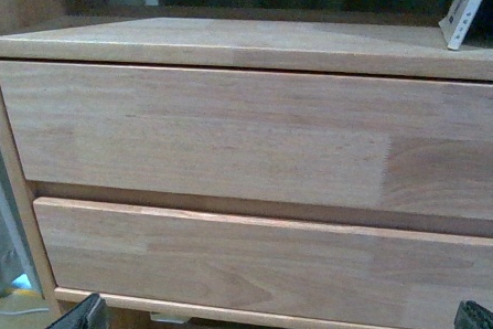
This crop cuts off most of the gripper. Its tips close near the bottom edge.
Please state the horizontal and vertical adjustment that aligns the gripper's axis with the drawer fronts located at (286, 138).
0.034 meters right, then 0.071 meters down
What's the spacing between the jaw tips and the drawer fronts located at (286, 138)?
0.330 meters
